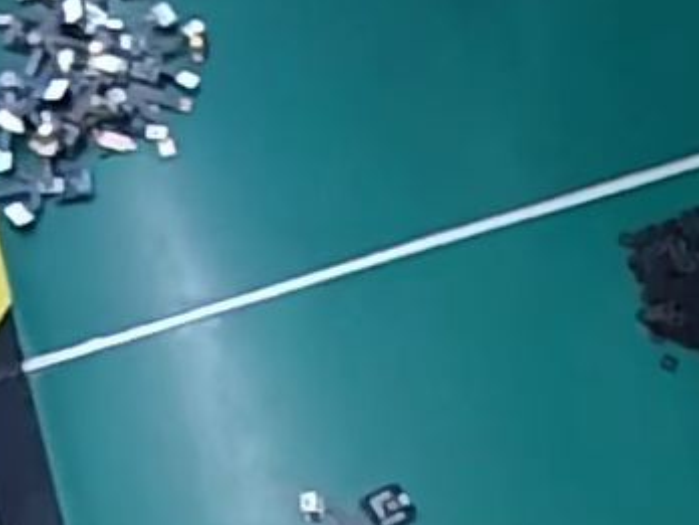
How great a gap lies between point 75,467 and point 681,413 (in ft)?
0.54

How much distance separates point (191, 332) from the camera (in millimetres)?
335

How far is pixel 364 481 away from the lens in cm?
31.0

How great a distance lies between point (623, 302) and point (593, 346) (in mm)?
17

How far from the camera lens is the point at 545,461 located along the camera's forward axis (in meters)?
0.32

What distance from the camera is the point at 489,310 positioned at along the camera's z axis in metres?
0.34

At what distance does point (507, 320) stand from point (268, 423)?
0.239 feet

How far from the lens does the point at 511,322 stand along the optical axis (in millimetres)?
337

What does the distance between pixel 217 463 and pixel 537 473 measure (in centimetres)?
8.4

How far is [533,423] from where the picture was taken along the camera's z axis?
0.32 metres

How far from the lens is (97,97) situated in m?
0.38

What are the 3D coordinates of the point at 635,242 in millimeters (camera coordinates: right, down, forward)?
(82, -6, 349)

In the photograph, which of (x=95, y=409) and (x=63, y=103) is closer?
(x=95, y=409)

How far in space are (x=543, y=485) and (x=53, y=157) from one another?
0.575 ft

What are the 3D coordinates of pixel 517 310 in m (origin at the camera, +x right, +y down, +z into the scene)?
(0.047, 0.014, 0.339)

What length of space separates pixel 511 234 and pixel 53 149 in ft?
0.46

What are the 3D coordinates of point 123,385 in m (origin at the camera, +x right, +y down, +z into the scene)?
(-0.063, 0.034, 0.328)

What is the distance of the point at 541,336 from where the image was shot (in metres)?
0.34

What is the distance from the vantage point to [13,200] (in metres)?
0.36
